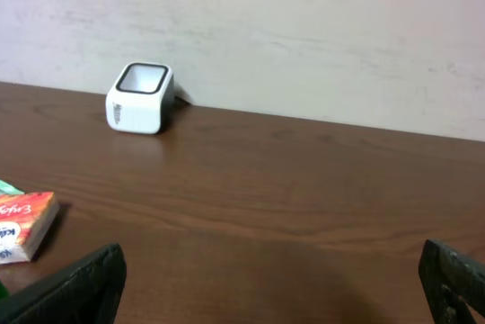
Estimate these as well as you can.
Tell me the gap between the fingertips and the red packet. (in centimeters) 29.0
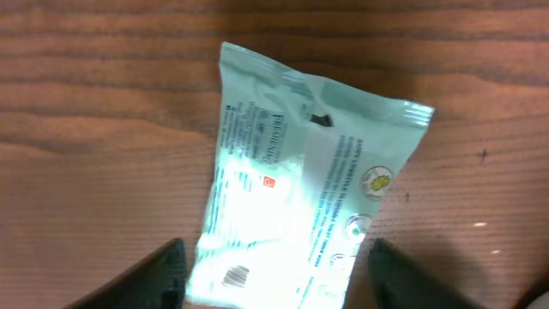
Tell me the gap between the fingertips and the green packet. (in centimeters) 4.5
